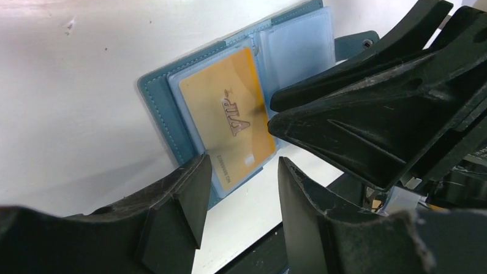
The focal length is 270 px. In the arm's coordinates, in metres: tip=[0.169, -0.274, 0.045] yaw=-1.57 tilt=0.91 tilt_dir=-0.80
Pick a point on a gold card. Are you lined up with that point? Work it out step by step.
Gold card: at (222, 91)
Where the gripper would land if it went straight down: (212, 146)
Gap right in the image ≈ 0.008 m
Gap up in the image ≈ 0.035 m
Image right, in the arm's axes = (cos(yaw), sin(yaw)) = (cos(-1.57), sin(-1.57)) = (0.001, -1.000)
Image up, in the arm's axes = (-sin(yaw), cos(yaw)) = (1.000, 0.001)
Move = gap right × image right + gap up × image up = 0.008 × (0.001, -1.000) + 0.035 × (1.000, 0.001) = (0.035, -0.008) m
New position = tip + move = (0.169, -0.274) + (0.035, -0.008) = (0.204, -0.282) m
Distance to move = √(0.035² + (-0.008)²) = 0.036 m
Lined up (within 0.02 m)? 0.036 ≥ 0.02, so no
